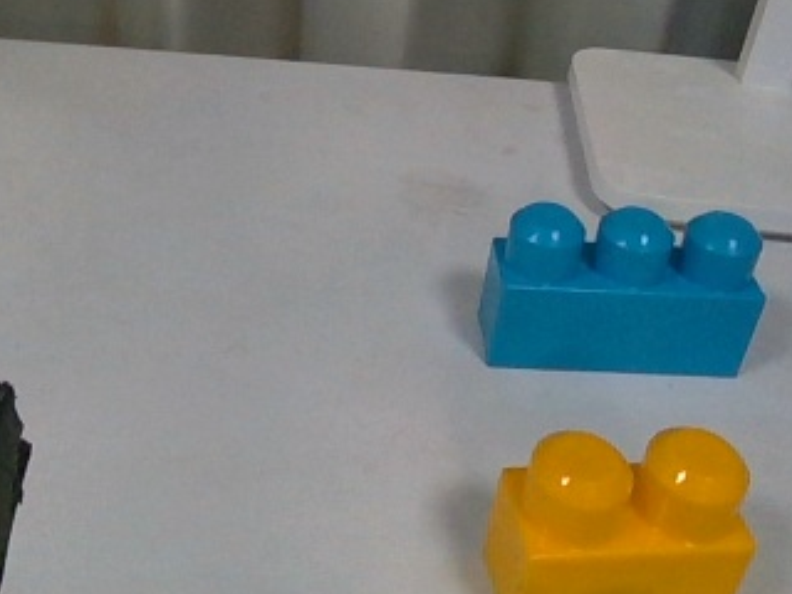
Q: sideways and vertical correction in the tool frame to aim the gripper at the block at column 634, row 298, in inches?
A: right by 3.9, then down by 5.1
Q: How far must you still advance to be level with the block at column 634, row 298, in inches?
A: 8.5
